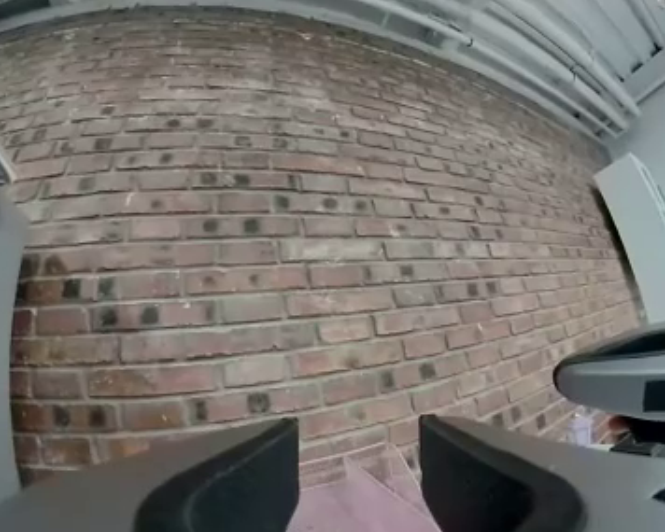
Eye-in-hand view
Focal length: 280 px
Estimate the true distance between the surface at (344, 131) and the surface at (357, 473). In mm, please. 834 mm
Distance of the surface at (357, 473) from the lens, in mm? 443 mm
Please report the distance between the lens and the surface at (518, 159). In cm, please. 104.6 cm
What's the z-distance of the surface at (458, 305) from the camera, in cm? 66.3 cm
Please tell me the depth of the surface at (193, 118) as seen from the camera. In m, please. 0.642 m
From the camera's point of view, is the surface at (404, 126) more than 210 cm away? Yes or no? No
